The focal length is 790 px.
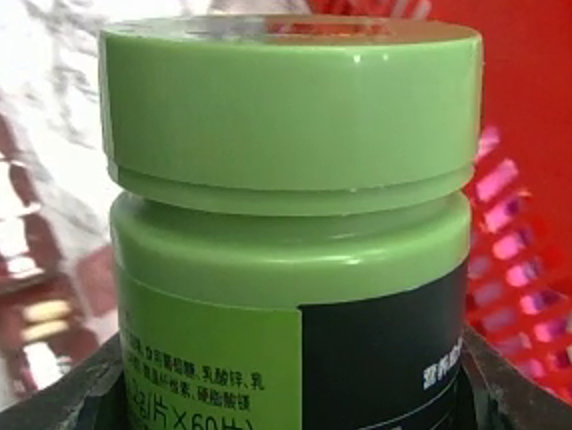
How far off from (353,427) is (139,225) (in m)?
0.035

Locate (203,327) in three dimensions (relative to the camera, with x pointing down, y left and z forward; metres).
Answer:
(0.013, 0.009, 0.091)

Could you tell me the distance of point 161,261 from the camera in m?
0.091

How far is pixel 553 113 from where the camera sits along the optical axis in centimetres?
31.7

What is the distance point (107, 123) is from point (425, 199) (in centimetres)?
3.9

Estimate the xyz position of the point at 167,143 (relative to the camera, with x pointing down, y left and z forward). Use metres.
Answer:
(-0.008, 0.013, 0.087)

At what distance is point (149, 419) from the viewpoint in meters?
0.103

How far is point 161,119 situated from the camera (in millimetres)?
87

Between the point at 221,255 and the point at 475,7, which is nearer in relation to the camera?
the point at 221,255

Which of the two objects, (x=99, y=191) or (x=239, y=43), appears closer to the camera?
(x=239, y=43)

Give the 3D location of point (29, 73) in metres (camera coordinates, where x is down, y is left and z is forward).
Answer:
(-0.073, 0.133, 0.416)

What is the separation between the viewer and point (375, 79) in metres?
0.082

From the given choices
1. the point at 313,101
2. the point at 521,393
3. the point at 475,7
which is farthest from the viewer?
the point at 475,7

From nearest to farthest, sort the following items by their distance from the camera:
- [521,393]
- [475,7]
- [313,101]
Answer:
1. [313,101]
2. [521,393]
3. [475,7]

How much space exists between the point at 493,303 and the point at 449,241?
0.309 metres

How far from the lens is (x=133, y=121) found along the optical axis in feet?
0.295

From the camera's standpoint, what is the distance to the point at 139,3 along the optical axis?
46.0 centimetres

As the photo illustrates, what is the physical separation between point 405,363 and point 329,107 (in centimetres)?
3.3

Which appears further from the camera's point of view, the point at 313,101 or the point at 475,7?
the point at 475,7

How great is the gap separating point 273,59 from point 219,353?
34 millimetres

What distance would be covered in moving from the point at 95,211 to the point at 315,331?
1.054 ft

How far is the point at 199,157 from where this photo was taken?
8.5cm

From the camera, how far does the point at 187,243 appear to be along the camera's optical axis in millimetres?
90
